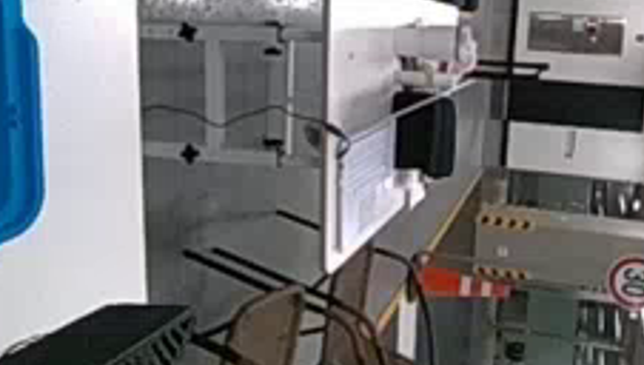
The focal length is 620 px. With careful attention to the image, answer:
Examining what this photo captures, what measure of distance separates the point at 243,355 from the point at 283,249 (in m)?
1.241

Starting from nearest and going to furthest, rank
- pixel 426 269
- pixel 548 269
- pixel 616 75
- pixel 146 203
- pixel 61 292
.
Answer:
1. pixel 61 292
2. pixel 146 203
3. pixel 426 269
4. pixel 548 269
5. pixel 616 75

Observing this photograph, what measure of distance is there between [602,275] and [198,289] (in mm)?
6885

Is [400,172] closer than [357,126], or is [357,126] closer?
[357,126]

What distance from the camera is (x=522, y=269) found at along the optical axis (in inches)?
320.80

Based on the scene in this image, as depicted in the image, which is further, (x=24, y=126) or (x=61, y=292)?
(x=61, y=292)

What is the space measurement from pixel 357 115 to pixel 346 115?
2.67 inches

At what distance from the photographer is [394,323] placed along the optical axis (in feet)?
16.167

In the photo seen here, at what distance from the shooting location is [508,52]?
9510 mm

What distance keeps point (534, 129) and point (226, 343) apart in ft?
30.237

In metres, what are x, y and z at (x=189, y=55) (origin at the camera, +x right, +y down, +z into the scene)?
(-0.415, -0.409, 2.038)

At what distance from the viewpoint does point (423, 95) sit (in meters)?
1.566

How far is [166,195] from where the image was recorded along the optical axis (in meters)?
2.038

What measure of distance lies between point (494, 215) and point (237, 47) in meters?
6.742

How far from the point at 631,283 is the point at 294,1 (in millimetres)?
3629

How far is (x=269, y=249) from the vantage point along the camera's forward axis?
8.939 ft

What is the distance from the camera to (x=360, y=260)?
2.263 metres

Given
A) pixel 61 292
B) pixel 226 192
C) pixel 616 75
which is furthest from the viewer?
pixel 616 75

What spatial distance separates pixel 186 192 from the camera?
2.130 m

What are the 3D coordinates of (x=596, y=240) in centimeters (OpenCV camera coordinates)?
(356.9, 78.2, 766.1)

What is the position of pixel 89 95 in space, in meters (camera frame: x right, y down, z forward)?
(-0.190, -0.074, 0.547)

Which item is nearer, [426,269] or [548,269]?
[426,269]

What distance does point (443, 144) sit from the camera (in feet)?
5.099
